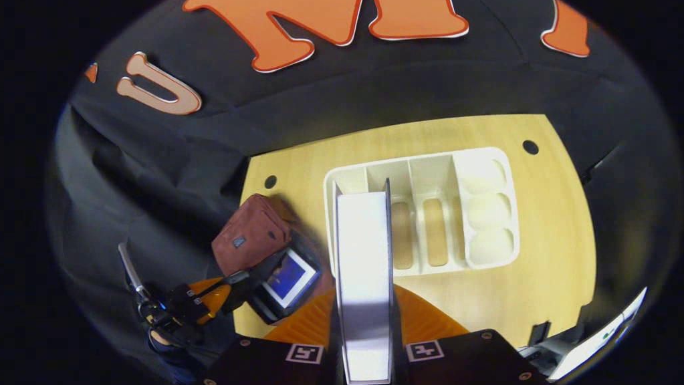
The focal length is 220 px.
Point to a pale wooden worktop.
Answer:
[551, 234]

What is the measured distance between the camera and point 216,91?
360 mm

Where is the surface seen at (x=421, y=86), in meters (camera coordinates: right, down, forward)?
(0.157, -0.248, 0.368)

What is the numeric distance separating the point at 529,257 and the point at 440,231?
0.253 meters

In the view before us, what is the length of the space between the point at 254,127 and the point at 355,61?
14.01 inches

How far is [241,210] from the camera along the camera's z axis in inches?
22.45

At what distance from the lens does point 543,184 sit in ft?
1.252

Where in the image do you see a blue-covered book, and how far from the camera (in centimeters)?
(290, 279), 51.4 centimeters

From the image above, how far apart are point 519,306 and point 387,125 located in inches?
26.21

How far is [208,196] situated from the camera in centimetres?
72.2

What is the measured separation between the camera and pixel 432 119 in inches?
21.97

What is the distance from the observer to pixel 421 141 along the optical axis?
578 mm

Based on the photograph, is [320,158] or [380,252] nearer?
[380,252]

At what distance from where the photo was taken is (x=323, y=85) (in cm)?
38.3

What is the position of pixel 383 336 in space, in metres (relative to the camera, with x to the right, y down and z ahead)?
(0.024, 0.104, 0.106)

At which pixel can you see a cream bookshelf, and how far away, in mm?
[484, 200], 305 mm

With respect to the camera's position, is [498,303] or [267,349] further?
[498,303]

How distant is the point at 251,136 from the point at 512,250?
27.52 inches

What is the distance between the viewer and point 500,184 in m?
0.292
